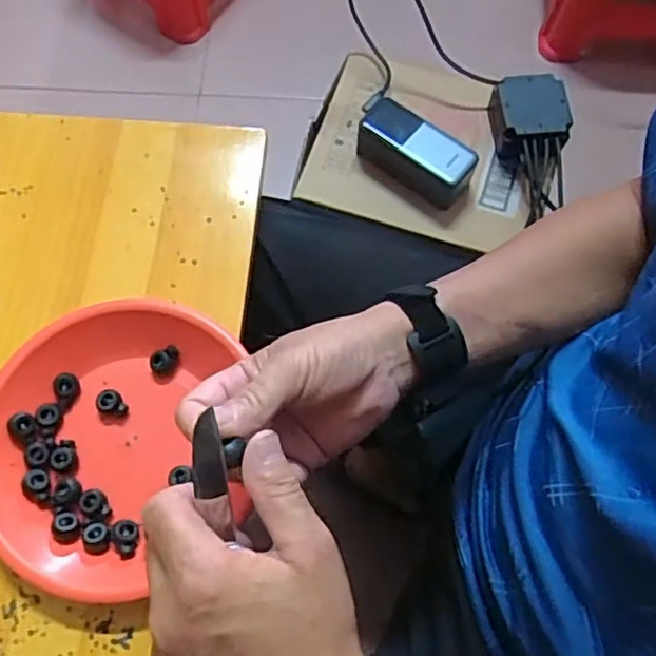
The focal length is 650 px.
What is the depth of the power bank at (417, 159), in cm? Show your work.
Endpoints: (361, 118), (466, 187)
Real size ~ 14.0 cm
Apparent size = sqrt((466 - 361)**2 + (187 - 118)**2) = 126 px
Depth = focal length * real size / apparent size = 650 * 14.0 / 126 = 72.2 cm
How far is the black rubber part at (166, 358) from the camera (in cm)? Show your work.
Endpoints: (149, 359), (179, 359)
Real size ~ 2.2 cm
Apparent size = 179 - 149 = 30 px
Depth = focal length * real size / apparent size = 650 * 2.2 / 30 = 47.7 cm
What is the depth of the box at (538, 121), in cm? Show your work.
Endpoints: (512, 76), (512, 171)
Real size ~ 10.9 cm
Apparent size = 171 - 76 = 95 px
Depth = focal length * real size / apparent size = 650 * 10.9 / 95 = 74.6 cm
